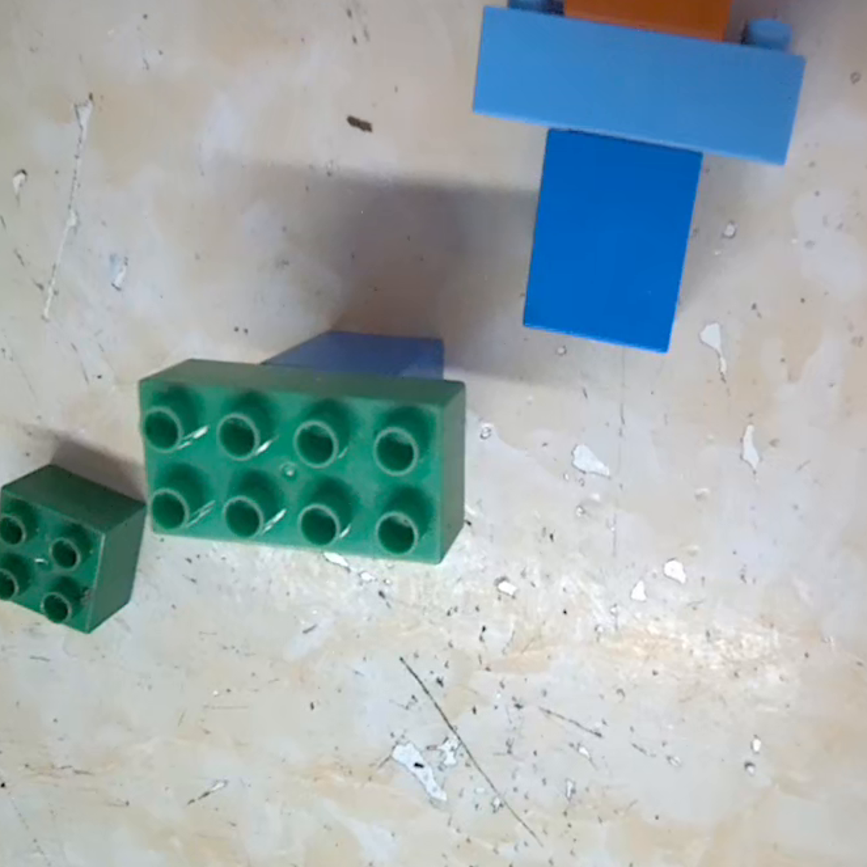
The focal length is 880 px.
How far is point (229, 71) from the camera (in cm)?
21.7
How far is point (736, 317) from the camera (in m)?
0.213
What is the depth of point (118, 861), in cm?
29.1
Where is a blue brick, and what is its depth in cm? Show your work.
Location: (614, 187)
Edges: (535, 227), (685, 253)
Size in pixels = √((685 − 535)² + (253 − 227)²) = 152 px
Real size ≈ 3.1 cm
Depth = focal length × real size ÷ size in pixels = 880 × 3.1 ÷ 152 = 17.9 cm
